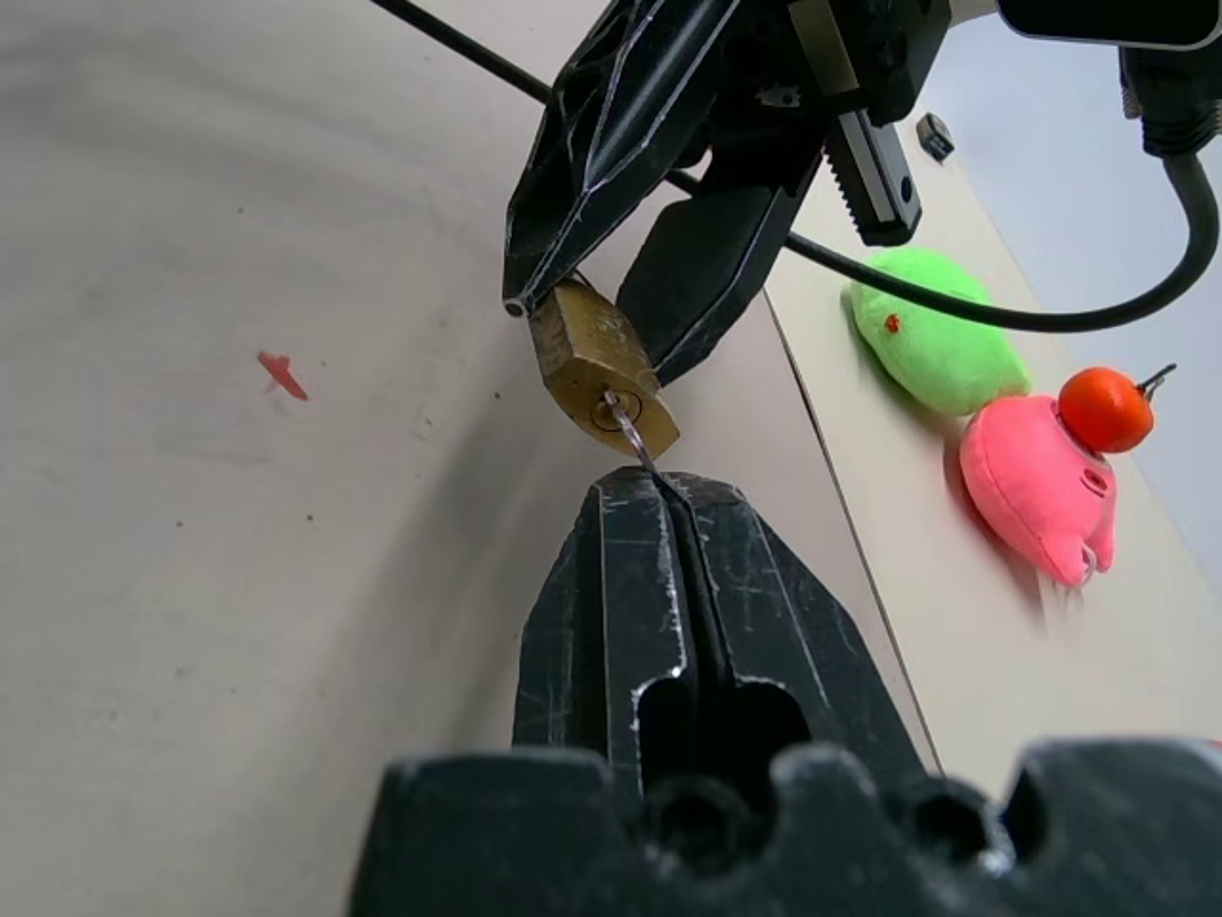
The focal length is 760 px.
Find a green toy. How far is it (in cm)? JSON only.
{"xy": [957, 363], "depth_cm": 35.4}
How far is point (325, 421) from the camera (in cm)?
18.1
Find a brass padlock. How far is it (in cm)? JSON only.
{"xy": [587, 348], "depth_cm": 10.4}
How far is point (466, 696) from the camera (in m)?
0.167
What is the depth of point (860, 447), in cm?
32.6
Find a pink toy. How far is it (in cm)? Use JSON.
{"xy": [1045, 491], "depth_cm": 33.2}
